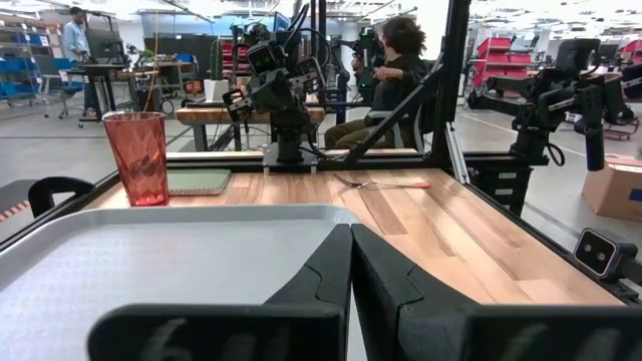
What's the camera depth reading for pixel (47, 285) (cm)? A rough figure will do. 37 cm
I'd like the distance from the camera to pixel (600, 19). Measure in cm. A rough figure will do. 403 cm
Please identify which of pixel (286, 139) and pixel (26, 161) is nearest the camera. pixel (286, 139)
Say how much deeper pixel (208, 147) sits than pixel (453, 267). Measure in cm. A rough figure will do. 134 cm
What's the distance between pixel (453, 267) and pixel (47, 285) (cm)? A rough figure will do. 49 cm
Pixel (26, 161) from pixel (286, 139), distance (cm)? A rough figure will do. 393 cm
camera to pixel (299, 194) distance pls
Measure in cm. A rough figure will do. 63 cm
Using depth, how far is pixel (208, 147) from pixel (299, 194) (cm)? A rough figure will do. 127 cm
